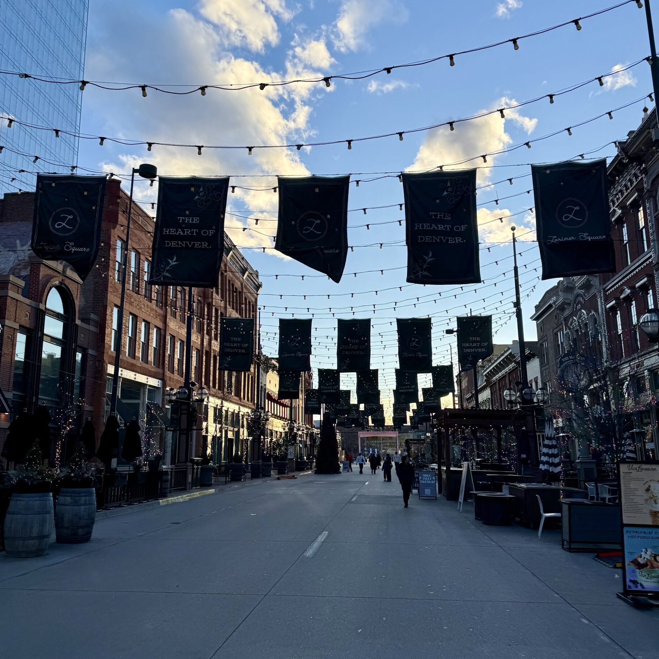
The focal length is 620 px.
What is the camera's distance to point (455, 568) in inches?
380

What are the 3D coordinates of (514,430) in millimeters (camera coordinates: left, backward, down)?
(-8528, -28747, 4671)

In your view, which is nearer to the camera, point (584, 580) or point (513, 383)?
point (584, 580)

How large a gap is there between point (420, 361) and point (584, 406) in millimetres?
7720

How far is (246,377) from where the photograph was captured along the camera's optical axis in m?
57.4

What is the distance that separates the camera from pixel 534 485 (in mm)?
15798

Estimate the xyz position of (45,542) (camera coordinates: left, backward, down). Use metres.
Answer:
(4.84, -10.73, 3.63)

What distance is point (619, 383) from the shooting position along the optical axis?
25725mm

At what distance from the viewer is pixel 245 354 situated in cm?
3193

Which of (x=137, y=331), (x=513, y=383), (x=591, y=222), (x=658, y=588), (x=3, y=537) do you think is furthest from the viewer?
(x=513, y=383)

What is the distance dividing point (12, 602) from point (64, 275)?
2161 centimetres

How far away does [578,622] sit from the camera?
6653 millimetres

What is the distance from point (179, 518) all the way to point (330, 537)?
19.0 feet

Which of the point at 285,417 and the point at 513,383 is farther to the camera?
the point at 285,417

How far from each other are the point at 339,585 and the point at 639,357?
23.5 metres

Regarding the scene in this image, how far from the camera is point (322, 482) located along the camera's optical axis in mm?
34851

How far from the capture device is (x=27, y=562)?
33.3 ft

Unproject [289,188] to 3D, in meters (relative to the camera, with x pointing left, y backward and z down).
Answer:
(0.88, -13.80, -3.12)

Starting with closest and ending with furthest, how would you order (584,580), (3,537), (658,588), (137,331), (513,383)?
1. (658,588)
2. (584,580)
3. (3,537)
4. (137,331)
5. (513,383)

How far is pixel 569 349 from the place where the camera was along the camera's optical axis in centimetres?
2595

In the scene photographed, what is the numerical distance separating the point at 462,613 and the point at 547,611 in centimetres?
102

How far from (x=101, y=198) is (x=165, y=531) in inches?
306

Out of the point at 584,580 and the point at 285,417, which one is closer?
the point at 584,580
